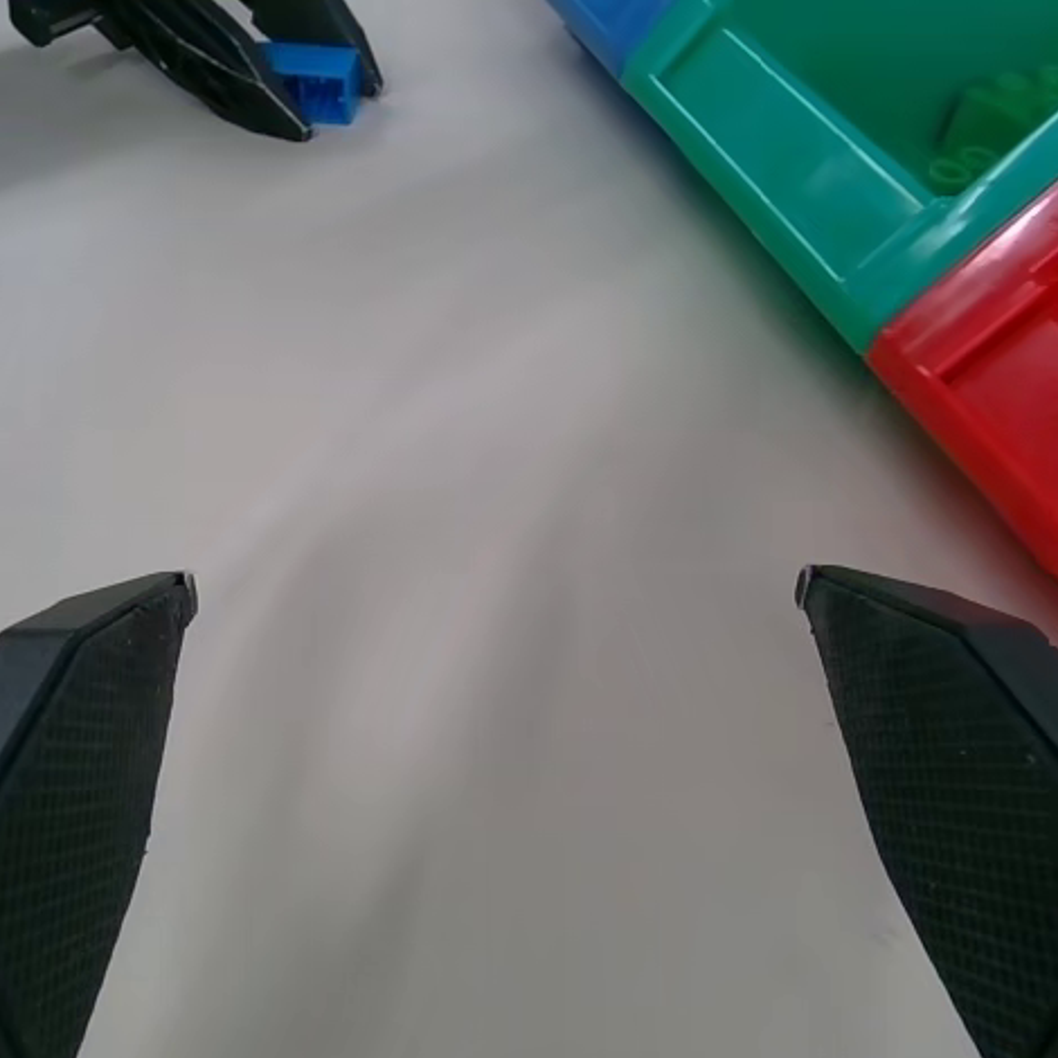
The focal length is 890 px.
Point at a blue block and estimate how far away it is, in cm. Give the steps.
Location: (320, 75)
Endpoints: (281, 80), (359, 88)
Apparent size = sqrt((359 - 281)**2 + (88 - 80)**2) = 78 px
True size ~ 2.3 cm
Depth = focal length * true size / apparent size = 890 * 2.3 / 78 = 26.2 cm
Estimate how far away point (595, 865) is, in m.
0.127
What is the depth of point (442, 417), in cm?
18.7
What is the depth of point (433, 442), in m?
0.182
